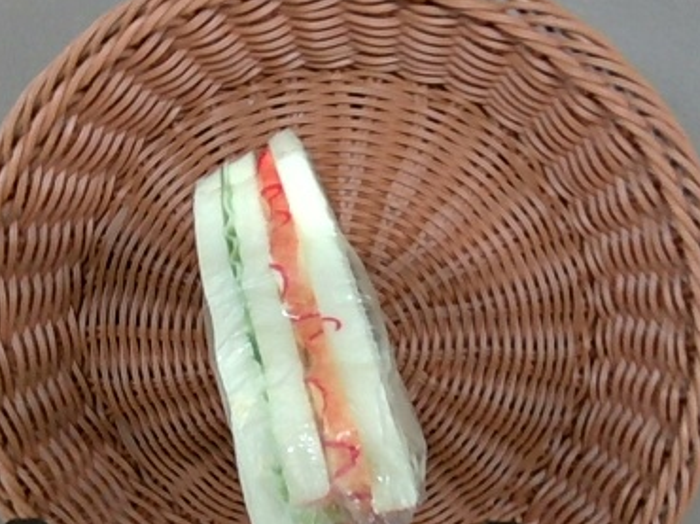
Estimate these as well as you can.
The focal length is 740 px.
- Where in the image do you see a sandwich, and how far from the camera (in mm)?
- <303, 366>, 223 mm
- Between the round reddish-brown wicker basket at pixel <566, 212> and the spot at pixel <462, 199>, how far is it? No need to be exact.
- about 44 mm
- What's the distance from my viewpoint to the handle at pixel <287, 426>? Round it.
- I don't see any handle in this image.
